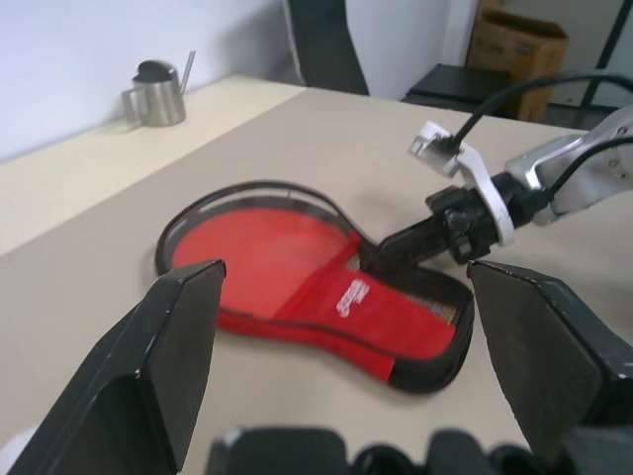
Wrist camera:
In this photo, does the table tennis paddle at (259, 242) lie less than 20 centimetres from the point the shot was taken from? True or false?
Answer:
False.
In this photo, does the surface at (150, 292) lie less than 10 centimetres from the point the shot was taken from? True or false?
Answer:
True.
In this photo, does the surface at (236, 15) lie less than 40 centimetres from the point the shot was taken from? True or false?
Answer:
False.
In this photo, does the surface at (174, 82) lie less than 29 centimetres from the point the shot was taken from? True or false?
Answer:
False.
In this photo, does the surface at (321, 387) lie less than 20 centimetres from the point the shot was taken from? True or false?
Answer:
False.
